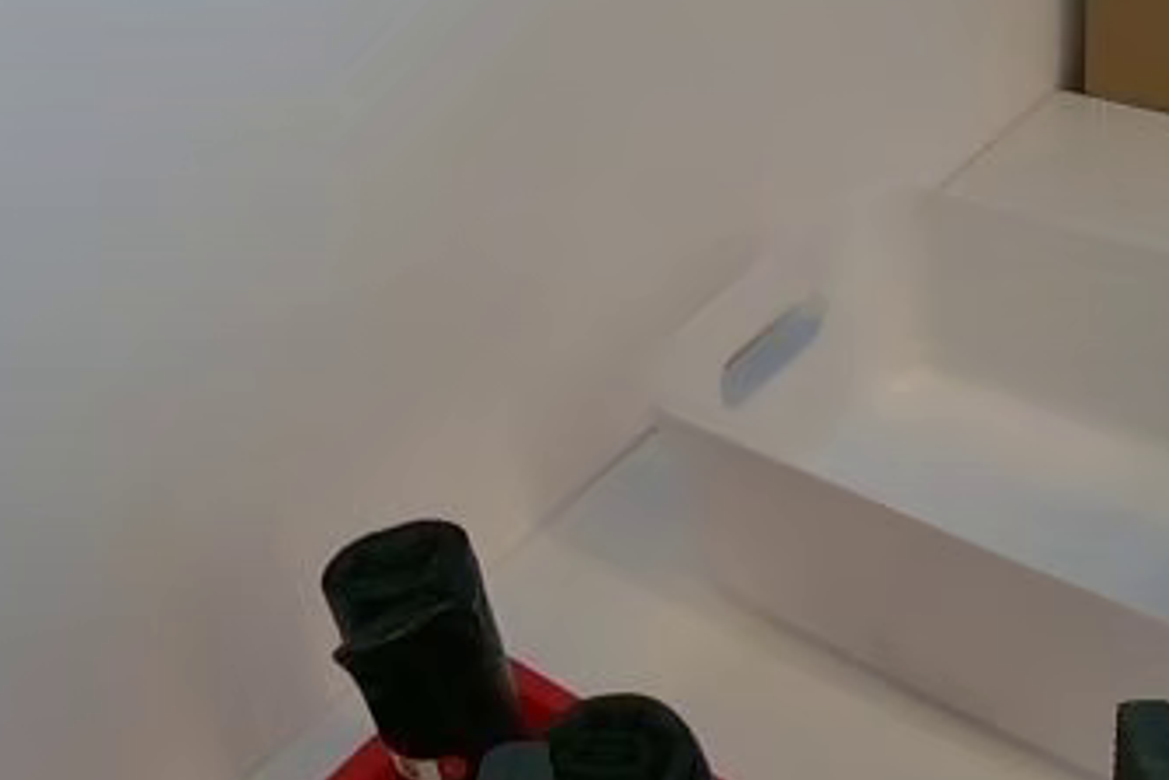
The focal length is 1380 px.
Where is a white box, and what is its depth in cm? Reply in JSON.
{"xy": [932, 421], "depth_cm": 69.9}
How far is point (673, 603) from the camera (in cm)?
62.5
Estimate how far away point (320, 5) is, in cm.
49.8
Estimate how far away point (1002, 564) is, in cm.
47.2
